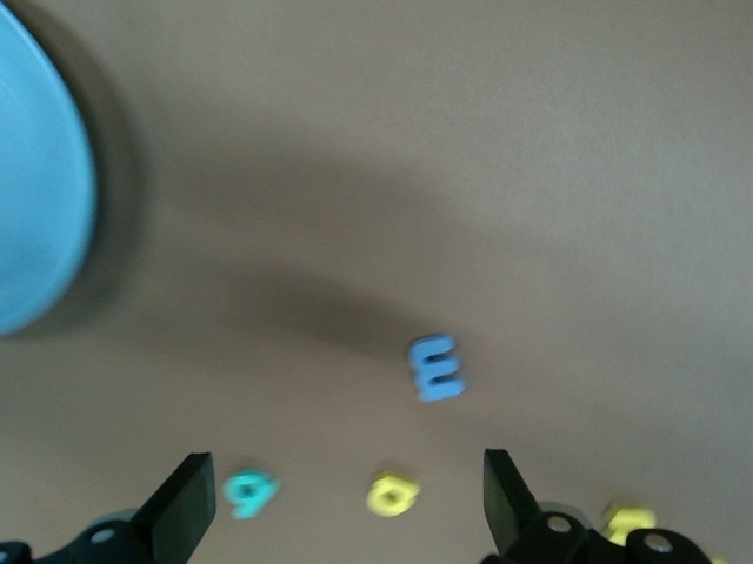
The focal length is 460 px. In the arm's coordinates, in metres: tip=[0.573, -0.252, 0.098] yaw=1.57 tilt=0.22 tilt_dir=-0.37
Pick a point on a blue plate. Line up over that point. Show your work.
Blue plate: pixel (48, 175)
Spot straight below the gripper: (375, 343)
Offset right in the image ≈ -0.174 m
Offset up in the image ≈ 0.099 m
Image right, in the arm's axes = (cos(yaw), sin(yaw)) = (cos(1.57), sin(1.57)) = (0.001, 1.000)
Image up, in the arm's axes = (-sin(yaw), cos(yaw)) = (-1.000, 0.001)
Move = offset right · image right + offset up · image up = -0.174 · (0.001, 1.000) + 0.099 · (-1.000, 0.001) = (-0.099, -0.174) m
Goal = tip + move = (0.573, -0.252) + (-0.099, -0.174) = (0.474, -0.426) m
Distance to move = √((-0.099)² + (-0.174)²) = 0.200 m
Lined up before moving (within 0.02 m)? 0.200 ≥ 0.02, so no
